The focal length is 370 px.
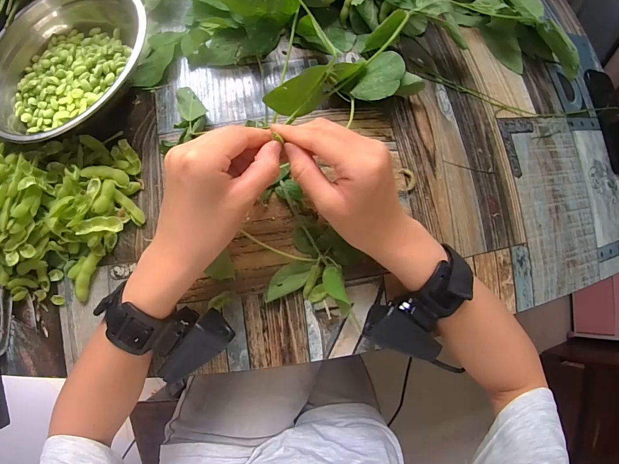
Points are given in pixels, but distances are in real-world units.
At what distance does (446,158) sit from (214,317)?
0.267 meters

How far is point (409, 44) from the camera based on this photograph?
37.2 cm

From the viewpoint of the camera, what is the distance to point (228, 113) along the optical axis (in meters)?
0.338

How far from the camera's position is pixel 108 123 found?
315 mm

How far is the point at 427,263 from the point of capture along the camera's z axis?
0.277 meters

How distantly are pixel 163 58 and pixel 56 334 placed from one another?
301 millimetres

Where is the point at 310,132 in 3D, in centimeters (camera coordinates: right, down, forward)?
(0.2, -6.7, 24.9)

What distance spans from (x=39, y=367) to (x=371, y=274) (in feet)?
1.093

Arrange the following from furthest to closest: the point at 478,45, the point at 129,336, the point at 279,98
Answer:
the point at 478,45, the point at 279,98, the point at 129,336

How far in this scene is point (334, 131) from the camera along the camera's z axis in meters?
0.250

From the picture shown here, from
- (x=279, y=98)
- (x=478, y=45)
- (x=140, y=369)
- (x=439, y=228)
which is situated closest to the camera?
(x=140, y=369)

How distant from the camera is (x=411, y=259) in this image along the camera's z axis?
0.903 ft

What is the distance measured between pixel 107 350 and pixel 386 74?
13.27 inches

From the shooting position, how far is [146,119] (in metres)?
0.328

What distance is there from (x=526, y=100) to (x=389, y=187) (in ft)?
0.957

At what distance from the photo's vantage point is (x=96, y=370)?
23.7 cm

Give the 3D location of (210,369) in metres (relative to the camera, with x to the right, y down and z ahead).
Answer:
(-0.082, 0.122, 0.304)

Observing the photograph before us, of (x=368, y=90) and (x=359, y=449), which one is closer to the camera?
(x=368, y=90)

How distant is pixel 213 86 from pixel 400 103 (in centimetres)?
19.1

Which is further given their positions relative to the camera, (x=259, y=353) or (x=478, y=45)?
(x=478, y=45)

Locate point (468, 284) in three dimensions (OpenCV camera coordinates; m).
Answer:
(0.126, 0.039, 0.269)

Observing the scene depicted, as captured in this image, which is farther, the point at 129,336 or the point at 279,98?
the point at 279,98

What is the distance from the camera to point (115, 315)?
0.749 ft
